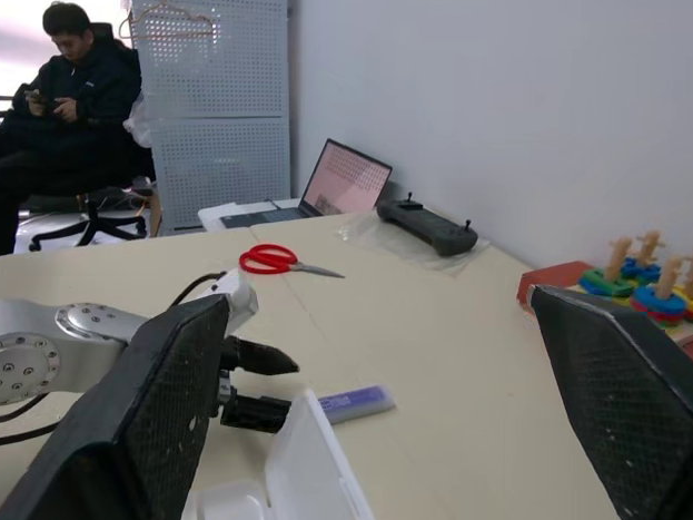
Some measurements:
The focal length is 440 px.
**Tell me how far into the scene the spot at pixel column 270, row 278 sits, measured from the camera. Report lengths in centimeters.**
64.5

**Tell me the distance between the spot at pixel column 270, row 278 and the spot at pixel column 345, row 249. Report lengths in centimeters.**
15.8

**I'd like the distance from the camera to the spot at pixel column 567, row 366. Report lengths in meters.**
0.088

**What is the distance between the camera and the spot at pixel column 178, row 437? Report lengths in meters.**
0.072

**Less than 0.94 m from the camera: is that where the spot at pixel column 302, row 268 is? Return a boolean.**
true

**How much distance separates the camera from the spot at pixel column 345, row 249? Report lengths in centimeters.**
75.1

